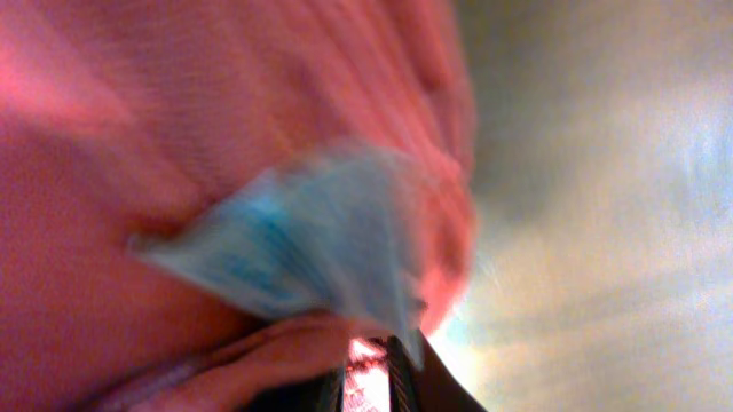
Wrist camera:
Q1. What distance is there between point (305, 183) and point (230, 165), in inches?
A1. 0.7 in

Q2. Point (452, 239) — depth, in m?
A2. 0.102 m

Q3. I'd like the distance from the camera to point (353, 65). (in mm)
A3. 82 mm

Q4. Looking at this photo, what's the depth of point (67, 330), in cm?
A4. 8.4 cm

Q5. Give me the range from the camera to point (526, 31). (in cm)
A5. 8.6 cm

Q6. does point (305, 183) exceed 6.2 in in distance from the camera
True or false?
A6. false

